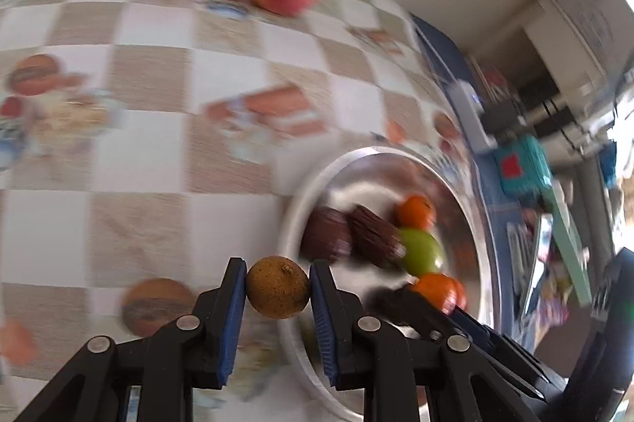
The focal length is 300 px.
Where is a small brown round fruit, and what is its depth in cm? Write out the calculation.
Location: (278, 287)
Endpoints: (253, 264), (301, 311)
Size in pixels = √((301 − 253)² + (311 − 264)²) = 67 px
Real size ≈ 2.6 cm
Depth = focal length × real size / size in pixels = 300 × 2.6 / 67 = 11.6 cm
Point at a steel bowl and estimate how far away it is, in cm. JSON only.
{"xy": [318, 181], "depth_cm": 20.1}
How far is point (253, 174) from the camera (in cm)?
22.0
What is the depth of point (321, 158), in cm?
24.8
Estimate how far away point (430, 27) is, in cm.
48.3
